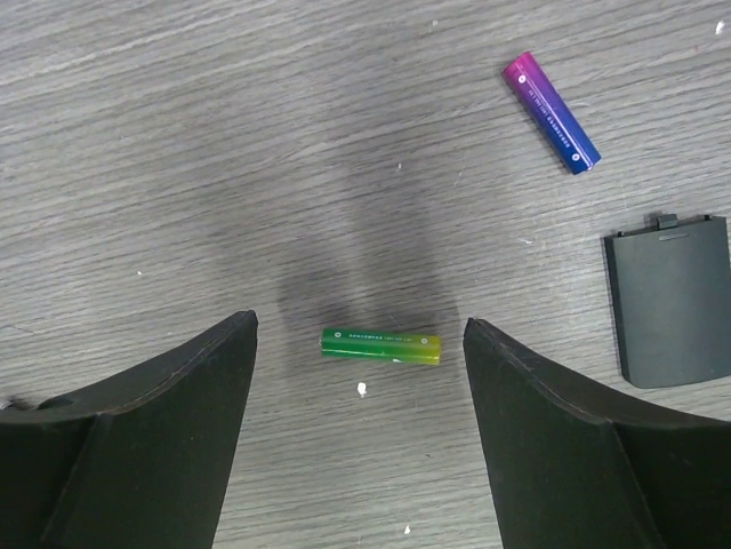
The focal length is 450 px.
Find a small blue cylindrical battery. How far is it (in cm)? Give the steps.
Pixel: (523, 74)
Endpoints: (514, 61), (588, 169)
Span in the image = sqrt((588 - 514)^2 + (169 - 61)^2) = 131 px
True span ≈ 4.2 cm
Distance from the camera = focal length * true span / span in the image = 450 * 4.2 / 131 = 14.4 cm
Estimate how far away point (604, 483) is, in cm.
6.3
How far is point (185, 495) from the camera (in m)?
0.095
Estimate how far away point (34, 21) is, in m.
0.160
